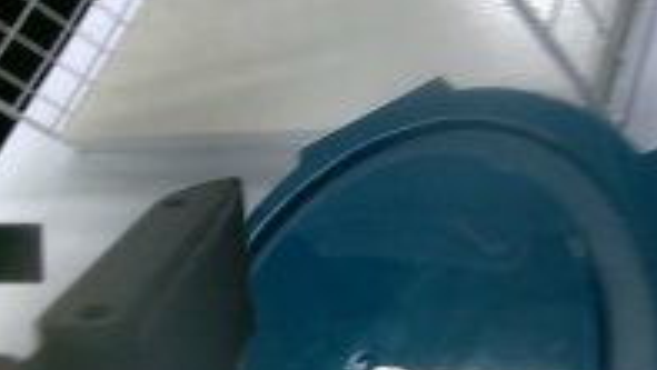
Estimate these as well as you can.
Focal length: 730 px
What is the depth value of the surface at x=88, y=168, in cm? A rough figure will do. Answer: Roughly 48 cm from the viewpoint.
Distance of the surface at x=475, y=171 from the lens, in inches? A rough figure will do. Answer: Estimated at 6 in.
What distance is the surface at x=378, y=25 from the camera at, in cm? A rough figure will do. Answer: 32 cm.
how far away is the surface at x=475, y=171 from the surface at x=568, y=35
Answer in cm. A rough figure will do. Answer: 10 cm or so.
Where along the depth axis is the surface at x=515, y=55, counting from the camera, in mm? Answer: 250 mm, roughly.
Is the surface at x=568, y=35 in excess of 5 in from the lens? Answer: yep
